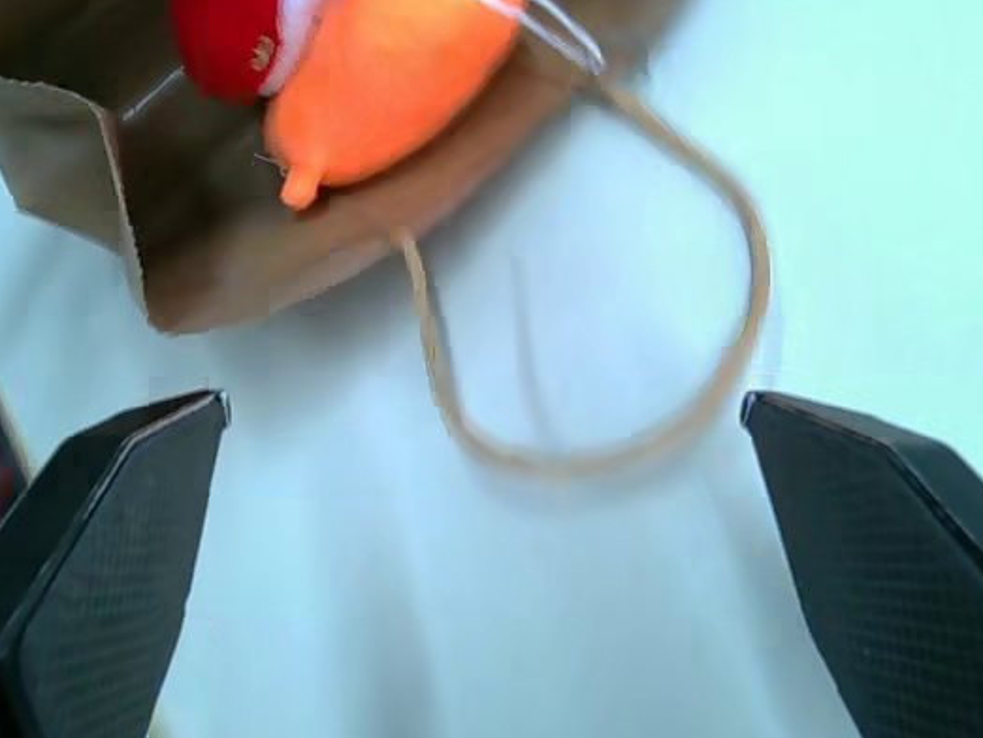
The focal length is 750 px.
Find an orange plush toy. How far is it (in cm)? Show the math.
Position in the image: (405, 46)
Endpoints: (322, 16), (451, 119)
Span in the image = sqrt((451 - 322)^2 + (119 - 16)^2) = 165 px
True span: about 4.3 cm
Distance from the camera = focal length * true span / span in the image = 750 * 4.3 / 165 = 19.5 cm
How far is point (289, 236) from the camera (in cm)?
20.4
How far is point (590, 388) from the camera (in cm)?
16.9
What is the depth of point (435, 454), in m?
0.18
